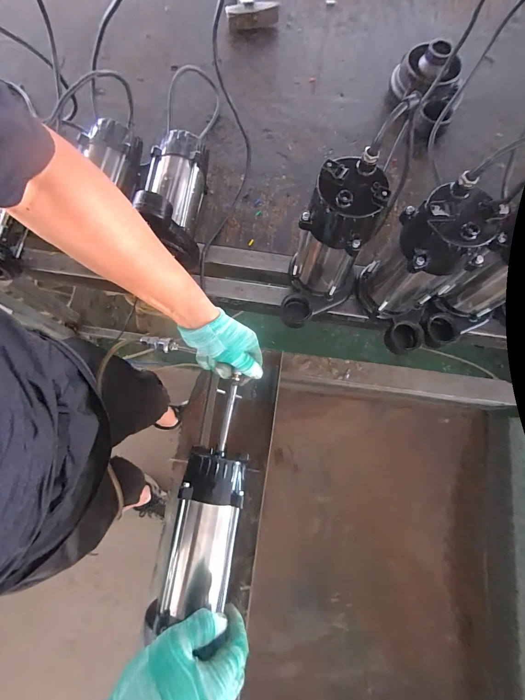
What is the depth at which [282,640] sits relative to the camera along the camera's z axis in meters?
0.607

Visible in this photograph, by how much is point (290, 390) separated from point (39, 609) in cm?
131.7

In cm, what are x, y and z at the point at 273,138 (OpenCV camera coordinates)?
(2.3, -45.3, 67.0)

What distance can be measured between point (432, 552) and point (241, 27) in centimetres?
119.0

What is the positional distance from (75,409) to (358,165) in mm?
467

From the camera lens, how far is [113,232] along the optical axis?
0.341m

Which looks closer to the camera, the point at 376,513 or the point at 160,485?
the point at 376,513

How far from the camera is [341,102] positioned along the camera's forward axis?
67.6cm

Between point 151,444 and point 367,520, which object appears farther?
point 151,444

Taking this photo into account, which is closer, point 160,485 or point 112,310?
point 160,485

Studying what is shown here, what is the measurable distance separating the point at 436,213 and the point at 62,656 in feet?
5.473

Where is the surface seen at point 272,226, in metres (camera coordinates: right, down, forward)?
(0.020, -0.246, 0.620)

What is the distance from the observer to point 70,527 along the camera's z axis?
0.420m

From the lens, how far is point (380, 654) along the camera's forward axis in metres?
0.586

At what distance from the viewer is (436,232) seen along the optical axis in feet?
1.146

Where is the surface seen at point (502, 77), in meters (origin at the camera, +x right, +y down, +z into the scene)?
(0.556, -0.633, 0.725)

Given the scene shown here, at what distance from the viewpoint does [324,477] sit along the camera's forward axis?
25.94 inches

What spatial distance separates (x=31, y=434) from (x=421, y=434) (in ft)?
2.196

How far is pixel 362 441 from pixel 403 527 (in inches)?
6.95

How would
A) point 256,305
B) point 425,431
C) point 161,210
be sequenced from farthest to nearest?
point 425,431 → point 256,305 → point 161,210

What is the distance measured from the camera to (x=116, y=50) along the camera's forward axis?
0.714 meters

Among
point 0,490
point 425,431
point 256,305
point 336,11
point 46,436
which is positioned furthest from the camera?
point 336,11

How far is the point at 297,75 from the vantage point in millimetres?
700
